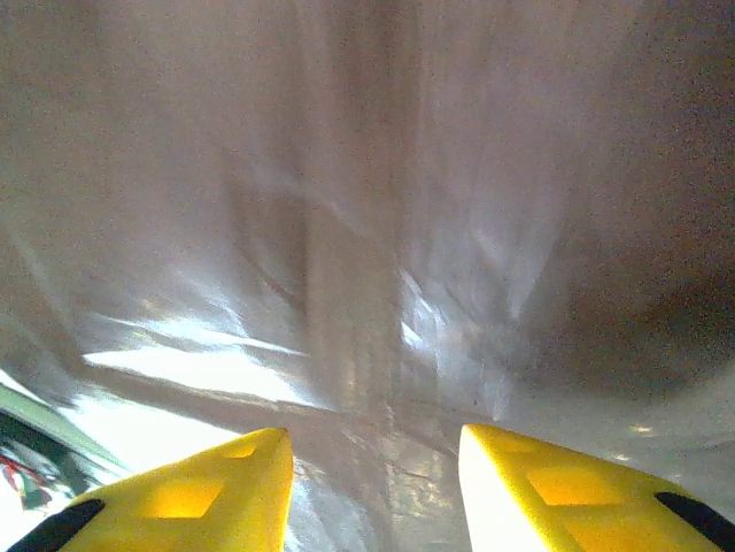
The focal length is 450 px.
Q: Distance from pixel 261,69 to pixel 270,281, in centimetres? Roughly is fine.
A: My estimate is 5 centimetres.
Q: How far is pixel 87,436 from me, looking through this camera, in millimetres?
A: Looks like 244 millimetres.
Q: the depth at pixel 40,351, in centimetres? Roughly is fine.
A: Approximately 20 centimetres.
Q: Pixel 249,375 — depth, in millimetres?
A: I'd estimate 138 millimetres.
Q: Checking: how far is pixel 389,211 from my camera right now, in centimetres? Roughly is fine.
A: Roughly 8 centimetres.
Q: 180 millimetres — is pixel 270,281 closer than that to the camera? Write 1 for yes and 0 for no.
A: 1
